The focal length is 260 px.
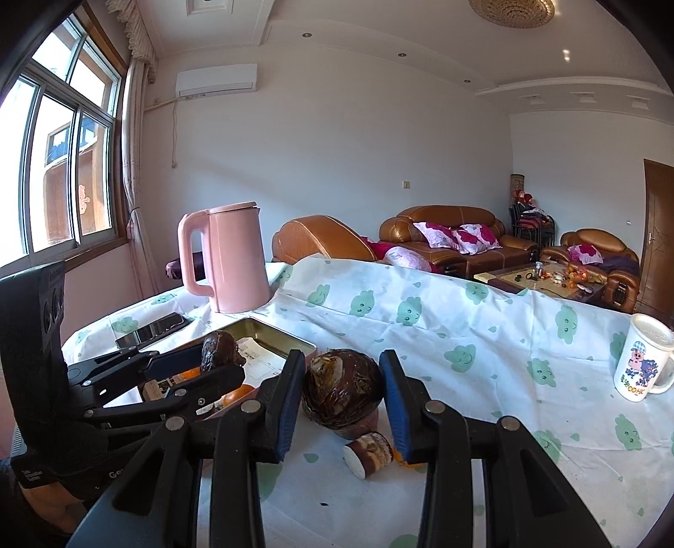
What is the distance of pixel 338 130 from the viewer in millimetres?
2342

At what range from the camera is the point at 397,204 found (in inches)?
112.03

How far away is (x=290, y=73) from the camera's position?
1936mm

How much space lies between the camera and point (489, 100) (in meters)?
2.823

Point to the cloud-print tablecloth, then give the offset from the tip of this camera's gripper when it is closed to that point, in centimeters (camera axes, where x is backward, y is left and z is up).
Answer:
[464, 337], offset (-23.3, -18.9, -3.6)

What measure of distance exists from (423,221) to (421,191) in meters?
0.522

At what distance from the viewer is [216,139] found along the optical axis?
1.923 metres

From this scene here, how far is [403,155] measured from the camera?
8.846 ft

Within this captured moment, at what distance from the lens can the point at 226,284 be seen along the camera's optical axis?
0.476 metres

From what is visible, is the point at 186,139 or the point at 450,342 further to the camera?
the point at 186,139

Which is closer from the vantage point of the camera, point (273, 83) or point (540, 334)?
point (540, 334)

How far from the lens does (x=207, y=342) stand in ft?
0.525

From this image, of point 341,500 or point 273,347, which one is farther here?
point 273,347

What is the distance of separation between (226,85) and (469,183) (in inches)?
129.54

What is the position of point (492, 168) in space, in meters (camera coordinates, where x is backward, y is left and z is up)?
(-3.271, -2.429, 1.947)

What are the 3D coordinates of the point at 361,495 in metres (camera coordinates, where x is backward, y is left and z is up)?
(-0.156, -0.016, -0.161)

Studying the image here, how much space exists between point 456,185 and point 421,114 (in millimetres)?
1082

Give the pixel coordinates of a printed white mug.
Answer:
(643, 358)

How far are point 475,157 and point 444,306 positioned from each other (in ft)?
12.492
